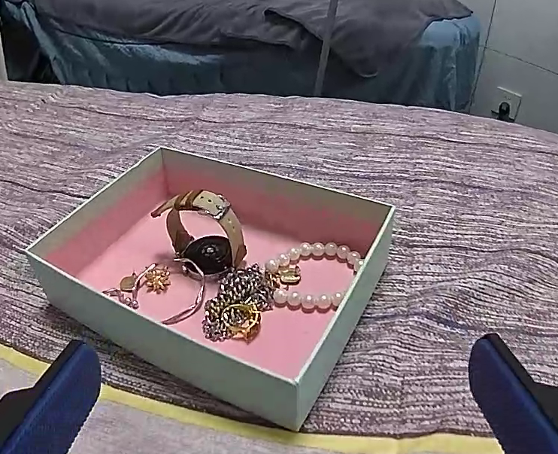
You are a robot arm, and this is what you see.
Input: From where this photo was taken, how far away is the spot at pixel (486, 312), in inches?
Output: 11.0
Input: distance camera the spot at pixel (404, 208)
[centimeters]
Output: 36.3
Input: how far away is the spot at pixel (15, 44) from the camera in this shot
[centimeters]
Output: 138.9
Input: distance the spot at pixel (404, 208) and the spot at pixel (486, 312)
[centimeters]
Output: 11.5
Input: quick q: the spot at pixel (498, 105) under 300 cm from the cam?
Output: Yes.
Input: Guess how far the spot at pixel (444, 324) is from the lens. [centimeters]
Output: 27.2
